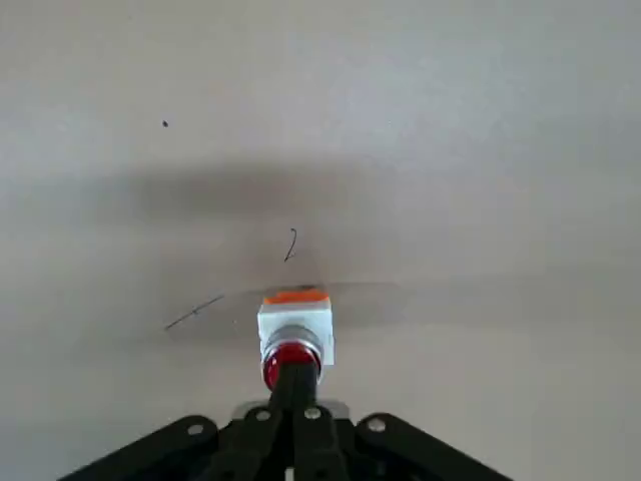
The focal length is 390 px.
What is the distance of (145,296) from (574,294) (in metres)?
0.268

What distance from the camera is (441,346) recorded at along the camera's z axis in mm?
250

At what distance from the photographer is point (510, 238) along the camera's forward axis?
0.233 meters

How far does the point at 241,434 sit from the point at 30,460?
26.9cm

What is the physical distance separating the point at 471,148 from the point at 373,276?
9.3 cm

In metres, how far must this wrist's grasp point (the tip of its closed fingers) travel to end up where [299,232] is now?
0.097

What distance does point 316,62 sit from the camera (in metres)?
0.209

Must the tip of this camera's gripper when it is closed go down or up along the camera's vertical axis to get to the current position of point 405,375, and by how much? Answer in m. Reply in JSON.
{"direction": "down", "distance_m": 0.033}

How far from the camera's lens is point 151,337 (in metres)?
0.247

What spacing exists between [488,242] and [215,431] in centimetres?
18.9

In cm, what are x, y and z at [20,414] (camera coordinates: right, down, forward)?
(-20.3, 11.6, 25.9)

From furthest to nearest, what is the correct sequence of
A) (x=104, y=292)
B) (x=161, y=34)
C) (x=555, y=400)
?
(x=555, y=400) → (x=104, y=292) → (x=161, y=34)

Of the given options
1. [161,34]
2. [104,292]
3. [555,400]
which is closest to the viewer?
[161,34]

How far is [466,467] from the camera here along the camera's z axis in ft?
0.277

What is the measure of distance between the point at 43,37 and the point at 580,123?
29.7 centimetres

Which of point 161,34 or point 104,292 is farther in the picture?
point 104,292

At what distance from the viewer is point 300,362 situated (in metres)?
0.160

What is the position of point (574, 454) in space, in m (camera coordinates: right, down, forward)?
(0.177, 0.149, 0.270)

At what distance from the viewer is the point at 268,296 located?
9.47 inches

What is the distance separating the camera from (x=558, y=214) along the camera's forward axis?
230mm

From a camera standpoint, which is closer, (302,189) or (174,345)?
(302,189)

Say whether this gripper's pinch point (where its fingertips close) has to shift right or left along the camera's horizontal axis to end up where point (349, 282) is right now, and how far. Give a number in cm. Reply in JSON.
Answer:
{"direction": "right", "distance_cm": 2.5}

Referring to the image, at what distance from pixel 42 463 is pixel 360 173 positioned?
29.4 centimetres

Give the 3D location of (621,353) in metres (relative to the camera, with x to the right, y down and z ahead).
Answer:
(0.196, 0.073, 0.252)

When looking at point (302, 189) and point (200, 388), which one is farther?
point (200, 388)

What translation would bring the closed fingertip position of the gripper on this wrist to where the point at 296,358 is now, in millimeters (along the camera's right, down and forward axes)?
(-2, -5, 10)

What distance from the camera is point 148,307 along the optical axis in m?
0.242
